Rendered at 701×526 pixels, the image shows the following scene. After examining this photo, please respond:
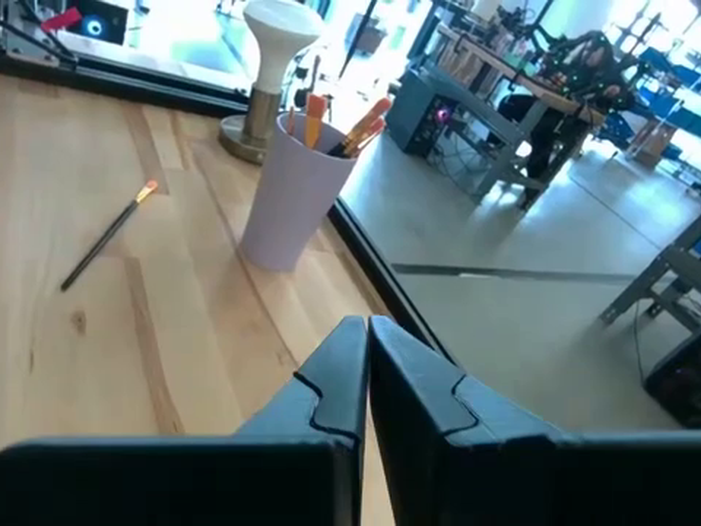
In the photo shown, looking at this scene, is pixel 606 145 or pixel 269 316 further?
pixel 606 145

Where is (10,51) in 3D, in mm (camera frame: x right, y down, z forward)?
(-378, -235, 504)

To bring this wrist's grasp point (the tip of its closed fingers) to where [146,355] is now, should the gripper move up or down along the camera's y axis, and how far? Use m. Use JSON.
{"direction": "down", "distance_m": 0.045}

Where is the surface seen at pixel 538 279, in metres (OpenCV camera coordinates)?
(1.103, 0.097, 2.841)

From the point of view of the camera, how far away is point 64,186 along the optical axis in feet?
1.340

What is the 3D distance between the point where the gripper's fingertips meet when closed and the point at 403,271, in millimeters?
2192

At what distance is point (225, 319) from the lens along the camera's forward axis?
37.2cm

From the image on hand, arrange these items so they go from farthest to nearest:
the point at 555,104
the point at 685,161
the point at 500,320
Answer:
the point at 685,161, the point at 555,104, the point at 500,320

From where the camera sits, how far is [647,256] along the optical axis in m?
4.037

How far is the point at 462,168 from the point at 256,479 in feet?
12.412

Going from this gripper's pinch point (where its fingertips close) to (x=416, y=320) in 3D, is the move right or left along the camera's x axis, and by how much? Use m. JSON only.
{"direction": "right", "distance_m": 0.057}

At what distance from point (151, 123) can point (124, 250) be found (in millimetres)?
246

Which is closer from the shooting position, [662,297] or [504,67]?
[662,297]

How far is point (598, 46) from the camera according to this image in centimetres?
325.6

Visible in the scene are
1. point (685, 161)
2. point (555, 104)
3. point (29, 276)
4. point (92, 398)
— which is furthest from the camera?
point (685, 161)

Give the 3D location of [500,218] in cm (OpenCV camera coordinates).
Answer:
(105.2, -31.6, 339.0)

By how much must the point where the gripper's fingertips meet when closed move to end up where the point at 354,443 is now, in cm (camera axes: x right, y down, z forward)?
(-0.5, 0.5, -5.2)

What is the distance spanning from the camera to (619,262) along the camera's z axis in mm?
3674

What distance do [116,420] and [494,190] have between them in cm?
373.7

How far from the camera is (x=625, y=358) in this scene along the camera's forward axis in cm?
252.7

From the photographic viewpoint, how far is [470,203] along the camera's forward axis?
3.369 m

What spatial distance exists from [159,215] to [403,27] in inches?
183.69

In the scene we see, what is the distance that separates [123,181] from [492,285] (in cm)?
232.6

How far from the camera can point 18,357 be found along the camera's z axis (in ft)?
0.903

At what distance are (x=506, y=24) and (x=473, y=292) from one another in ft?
7.472

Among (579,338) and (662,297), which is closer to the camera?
(579,338)

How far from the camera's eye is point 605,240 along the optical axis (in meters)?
3.939
